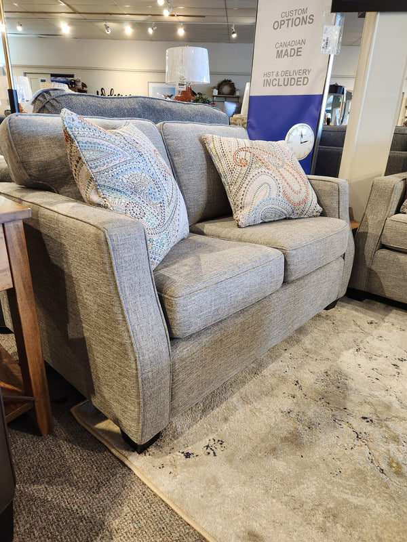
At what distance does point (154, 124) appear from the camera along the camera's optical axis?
1.54 m

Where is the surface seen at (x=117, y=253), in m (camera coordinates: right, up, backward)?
(-0.19, 0.04, -0.78)

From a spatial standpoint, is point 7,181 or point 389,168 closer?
point 7,181

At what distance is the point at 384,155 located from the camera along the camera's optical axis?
8.04ft

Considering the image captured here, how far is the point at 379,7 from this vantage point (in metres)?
2.22

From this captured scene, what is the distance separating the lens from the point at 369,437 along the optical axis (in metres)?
1.08

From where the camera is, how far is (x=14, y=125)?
1084 millimetres

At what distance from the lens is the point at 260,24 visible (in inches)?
108

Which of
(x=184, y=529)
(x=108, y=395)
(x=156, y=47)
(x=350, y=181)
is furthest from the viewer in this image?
(x=156, y=47)

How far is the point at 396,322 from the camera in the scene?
70.3 inches

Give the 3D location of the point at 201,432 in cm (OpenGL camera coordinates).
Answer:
(-1, -49, -107)

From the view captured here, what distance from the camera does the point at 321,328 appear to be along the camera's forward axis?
5.53 feet

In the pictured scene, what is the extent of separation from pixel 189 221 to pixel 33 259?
2.53ft

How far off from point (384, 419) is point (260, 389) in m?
0.40

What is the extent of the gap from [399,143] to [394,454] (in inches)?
92.2

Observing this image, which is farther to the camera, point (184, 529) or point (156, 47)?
point (156, 47)

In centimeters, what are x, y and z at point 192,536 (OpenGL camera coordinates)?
(-2, -59, -78)

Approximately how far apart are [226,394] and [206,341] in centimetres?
30

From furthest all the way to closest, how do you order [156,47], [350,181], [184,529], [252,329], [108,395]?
[156,47] > [350,181] > [252,329] > [108,395] > [184,529]

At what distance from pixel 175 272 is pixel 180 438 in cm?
49

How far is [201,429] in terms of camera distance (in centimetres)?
108

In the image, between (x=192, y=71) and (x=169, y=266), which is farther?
(x=192, y=71)

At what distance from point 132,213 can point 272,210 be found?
783 mm
